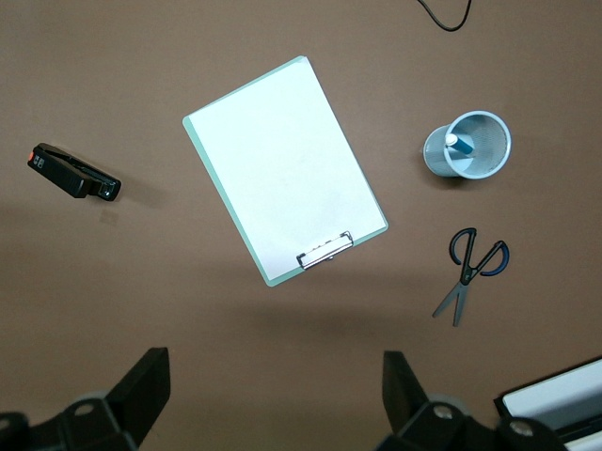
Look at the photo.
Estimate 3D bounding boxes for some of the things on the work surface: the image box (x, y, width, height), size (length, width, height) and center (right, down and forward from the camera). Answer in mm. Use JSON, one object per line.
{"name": "black stapler", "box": [27, 143, 94, 58], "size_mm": [124, 40, 88], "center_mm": [-351, -80, 555]}
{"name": "mesh pen cup", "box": [423, 111, 89, 68], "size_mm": [93, 89, 114], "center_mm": [233, -112, 519]}

